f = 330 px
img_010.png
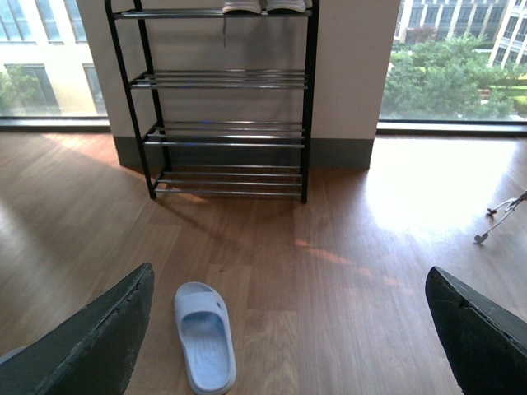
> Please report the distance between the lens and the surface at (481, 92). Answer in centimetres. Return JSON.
{"answer_cm": 141.3}
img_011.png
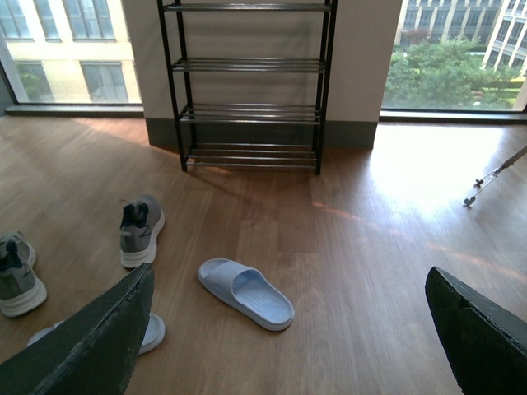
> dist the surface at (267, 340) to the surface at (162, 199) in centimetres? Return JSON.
{"answer_cm": 59.4}
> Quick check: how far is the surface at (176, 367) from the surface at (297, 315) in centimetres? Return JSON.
{"answer_cm": 25.8}
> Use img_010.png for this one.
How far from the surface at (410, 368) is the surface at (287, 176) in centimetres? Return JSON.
{"answer_cm": 71.9}
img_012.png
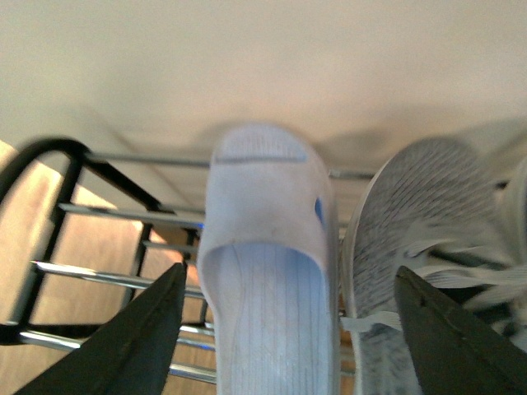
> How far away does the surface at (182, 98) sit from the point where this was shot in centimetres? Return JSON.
{"answer_cm": 23.8}
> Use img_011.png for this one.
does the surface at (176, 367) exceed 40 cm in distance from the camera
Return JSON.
{"answer": true}
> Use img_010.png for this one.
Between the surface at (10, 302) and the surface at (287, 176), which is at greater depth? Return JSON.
{"answer": "surface at (287, 176)"}
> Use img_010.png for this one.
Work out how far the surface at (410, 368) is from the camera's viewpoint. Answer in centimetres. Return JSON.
{"answer_cm": 59.7}
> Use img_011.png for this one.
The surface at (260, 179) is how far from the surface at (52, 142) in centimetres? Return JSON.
{"answer_cm": 97.0}
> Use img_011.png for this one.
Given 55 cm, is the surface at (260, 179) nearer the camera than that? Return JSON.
{"answer": false}
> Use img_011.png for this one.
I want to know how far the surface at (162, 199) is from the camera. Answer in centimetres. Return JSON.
{"answer_cm": 105.0}
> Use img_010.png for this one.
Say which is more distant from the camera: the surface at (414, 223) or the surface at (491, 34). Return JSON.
{"answer": "surface at (491, 34)"}
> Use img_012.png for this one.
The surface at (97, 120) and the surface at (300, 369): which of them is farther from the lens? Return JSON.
{"answer": "surface at (97, 120)"}
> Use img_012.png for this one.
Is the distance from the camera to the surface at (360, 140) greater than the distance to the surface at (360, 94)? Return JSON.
{"answer": true}
